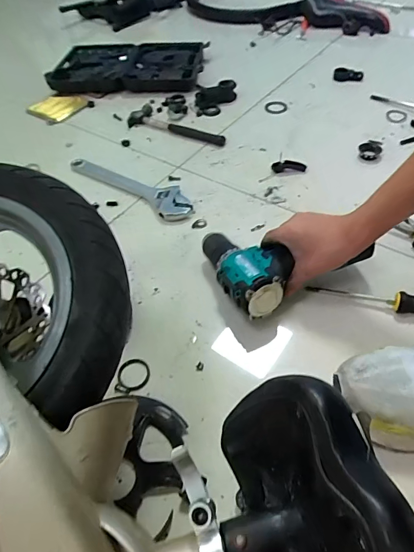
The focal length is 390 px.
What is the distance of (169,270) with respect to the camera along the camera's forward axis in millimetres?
585

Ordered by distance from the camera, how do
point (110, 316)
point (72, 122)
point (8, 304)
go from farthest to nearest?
1. point (72, 122)
2. point (8, 304)
3. point (110, 316)

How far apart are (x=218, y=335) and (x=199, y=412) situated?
0.10 meters

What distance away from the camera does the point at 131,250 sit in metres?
0.61

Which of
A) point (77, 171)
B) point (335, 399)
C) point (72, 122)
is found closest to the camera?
point (335, 399)

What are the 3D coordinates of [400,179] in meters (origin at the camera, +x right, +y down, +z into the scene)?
(0.197, -0.099, 0.395)

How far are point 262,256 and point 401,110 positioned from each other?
55.9 centimetres

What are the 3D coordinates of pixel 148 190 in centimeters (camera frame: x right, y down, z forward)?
(-10.6, -15.5, 70.2)

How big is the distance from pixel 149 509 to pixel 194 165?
576mm

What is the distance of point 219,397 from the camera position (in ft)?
1.50

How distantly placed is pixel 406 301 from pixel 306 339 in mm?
134

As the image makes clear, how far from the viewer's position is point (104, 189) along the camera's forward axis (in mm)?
712

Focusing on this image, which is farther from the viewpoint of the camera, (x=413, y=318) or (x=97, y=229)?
(x=413, y=318)

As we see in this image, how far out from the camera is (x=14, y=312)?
0.37 m

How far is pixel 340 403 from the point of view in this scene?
21.2 cm

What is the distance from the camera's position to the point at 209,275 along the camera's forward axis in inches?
22.65

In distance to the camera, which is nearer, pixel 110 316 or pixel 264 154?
pixel 110 316

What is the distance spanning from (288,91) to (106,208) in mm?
540

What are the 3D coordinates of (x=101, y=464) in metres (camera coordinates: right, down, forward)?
(-0.067, 0.120, 0.247)

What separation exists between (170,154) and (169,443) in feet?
1.81

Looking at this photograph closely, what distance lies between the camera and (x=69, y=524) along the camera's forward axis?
0.707ft

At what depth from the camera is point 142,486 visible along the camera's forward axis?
395 mm

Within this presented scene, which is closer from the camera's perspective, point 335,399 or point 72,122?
point 335,399
